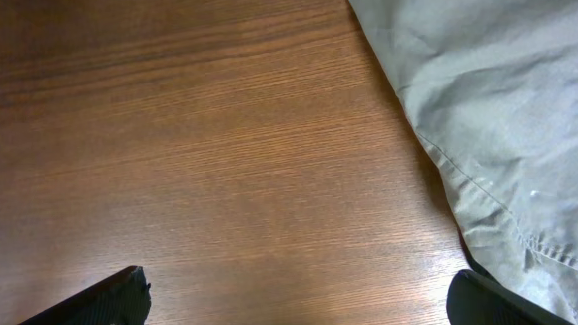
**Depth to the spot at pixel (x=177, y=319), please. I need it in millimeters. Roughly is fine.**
324 mm

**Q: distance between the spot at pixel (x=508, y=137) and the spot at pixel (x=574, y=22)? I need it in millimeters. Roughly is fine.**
83 mm

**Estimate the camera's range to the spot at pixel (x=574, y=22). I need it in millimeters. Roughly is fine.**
208 mm

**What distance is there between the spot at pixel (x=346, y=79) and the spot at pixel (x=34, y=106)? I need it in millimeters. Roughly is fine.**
293 mm

